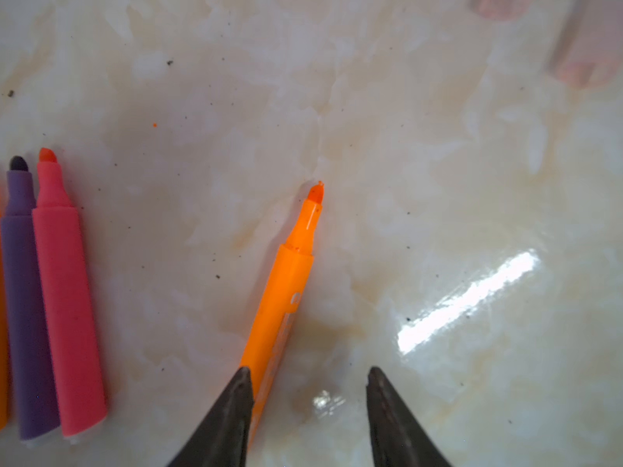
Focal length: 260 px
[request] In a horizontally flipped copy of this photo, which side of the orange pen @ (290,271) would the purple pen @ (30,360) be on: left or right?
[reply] right
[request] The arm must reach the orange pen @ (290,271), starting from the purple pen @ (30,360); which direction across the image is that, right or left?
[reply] right
